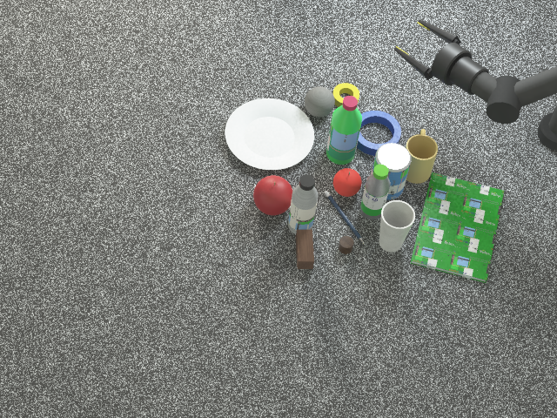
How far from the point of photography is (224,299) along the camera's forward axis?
2402 mm

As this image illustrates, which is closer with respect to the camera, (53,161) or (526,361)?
(526,361)

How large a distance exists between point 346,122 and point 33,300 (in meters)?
0.726

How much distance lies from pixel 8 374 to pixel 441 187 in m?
0.974

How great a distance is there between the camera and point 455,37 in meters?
2.495

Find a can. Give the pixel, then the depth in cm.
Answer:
(395,166), 247.4 cm

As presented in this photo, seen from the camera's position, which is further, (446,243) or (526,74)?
(526,74)

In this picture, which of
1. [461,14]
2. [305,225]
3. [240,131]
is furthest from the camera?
[461,14]

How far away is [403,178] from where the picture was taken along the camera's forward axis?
2.508 metres

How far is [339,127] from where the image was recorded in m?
2.502

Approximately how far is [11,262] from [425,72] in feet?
3.028

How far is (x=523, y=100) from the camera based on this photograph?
2389mm

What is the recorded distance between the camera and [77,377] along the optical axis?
2287 millimetres

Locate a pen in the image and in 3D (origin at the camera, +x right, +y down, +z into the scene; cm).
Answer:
(344, 216), at (13.7, 1.5, 252.1)

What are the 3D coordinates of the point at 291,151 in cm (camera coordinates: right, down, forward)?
(2.7, -12.5, 260.7)

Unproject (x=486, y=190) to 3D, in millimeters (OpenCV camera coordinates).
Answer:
(442, -40, 2579)

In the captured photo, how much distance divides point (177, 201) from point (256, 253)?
0.674 ft

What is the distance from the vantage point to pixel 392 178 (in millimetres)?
2489

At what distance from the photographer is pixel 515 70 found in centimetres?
278.5
